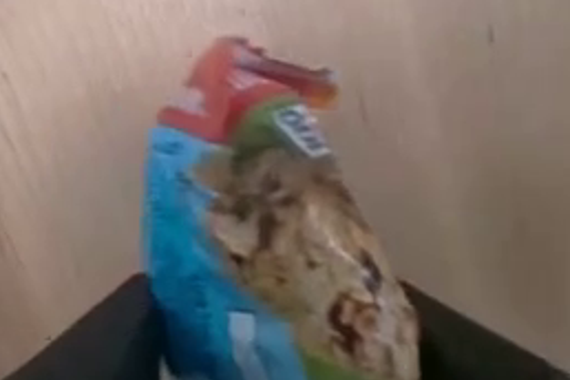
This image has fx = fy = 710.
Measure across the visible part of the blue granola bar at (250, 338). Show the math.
True size: about 3.2 cm
Edges: (164, 358), (412, 302)
Apparent size = sqrt((412 - 164)^2 + (358 - 302)^2) = 254 px
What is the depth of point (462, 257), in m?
0.102
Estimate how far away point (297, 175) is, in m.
0.081
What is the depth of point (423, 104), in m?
0.099
